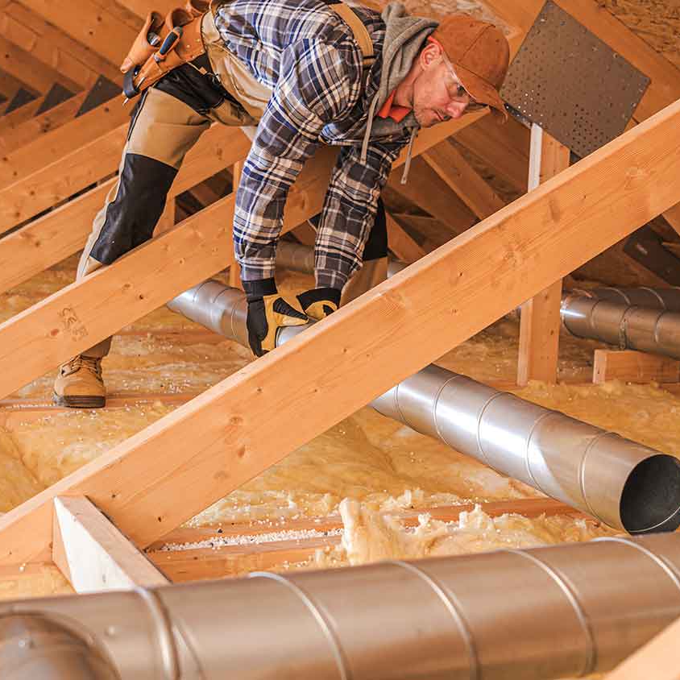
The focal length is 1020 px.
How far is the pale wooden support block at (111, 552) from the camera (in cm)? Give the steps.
Edge pixels: (59, 496), (150, 586)
Actual size ≈ 18.6 cm
Size in pixels = √((150 − 59)² + (586 − 496)²) = 128 px
Depth = focal length × actual size / size in pixels = 1020 × 18.6 / 128 = 148.2 cm
